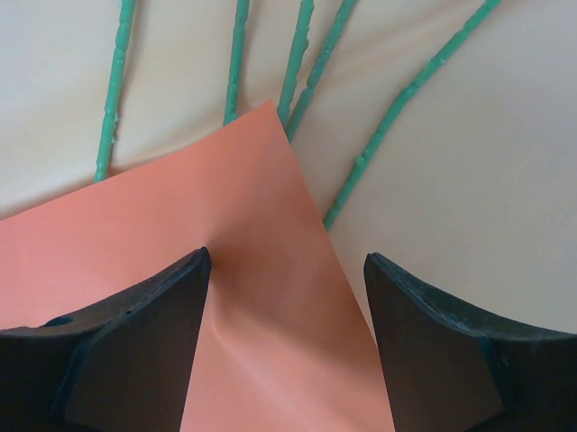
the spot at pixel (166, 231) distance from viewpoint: 15.5 centimetres
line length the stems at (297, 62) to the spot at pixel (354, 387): 14.5 centimetres
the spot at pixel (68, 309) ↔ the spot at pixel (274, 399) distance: 10.2 centimetres
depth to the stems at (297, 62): 14.5 centimetres
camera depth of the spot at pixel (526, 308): 16.4 centimetres
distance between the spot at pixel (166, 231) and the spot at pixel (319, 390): 9.9 centimetres
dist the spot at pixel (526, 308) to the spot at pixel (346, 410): 9.7 centimetres
